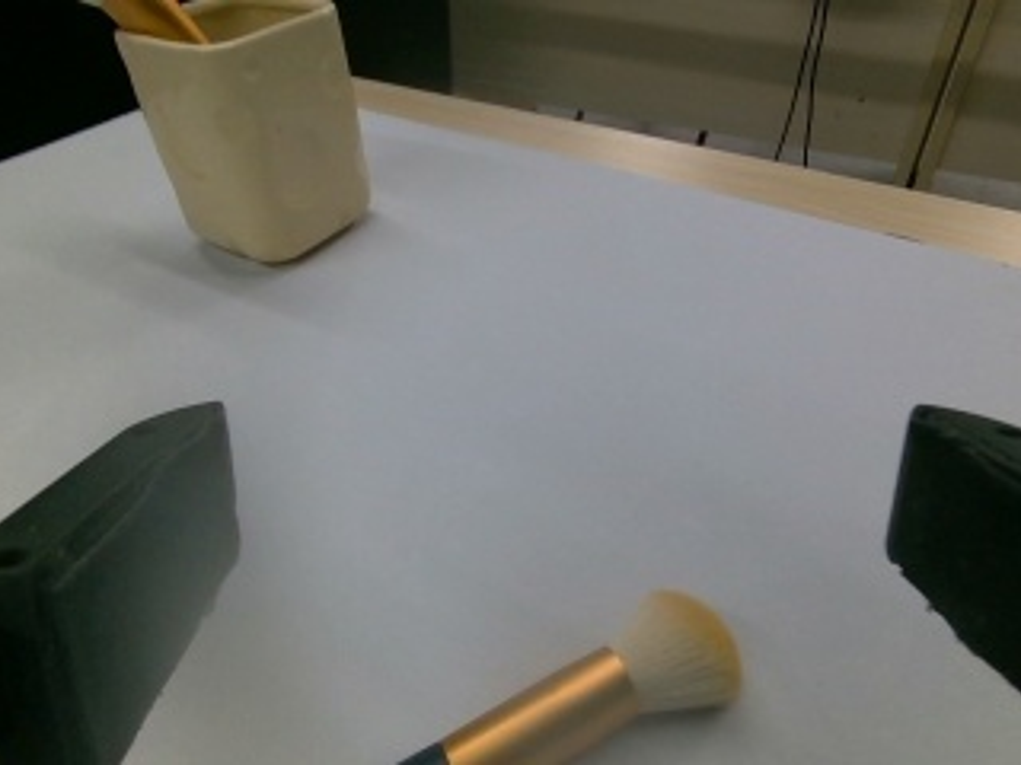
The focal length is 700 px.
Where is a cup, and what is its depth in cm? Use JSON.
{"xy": [250, 129], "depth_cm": 30.4}
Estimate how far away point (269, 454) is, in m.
0.254
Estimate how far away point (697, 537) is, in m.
0.214
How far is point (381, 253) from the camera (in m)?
0.357
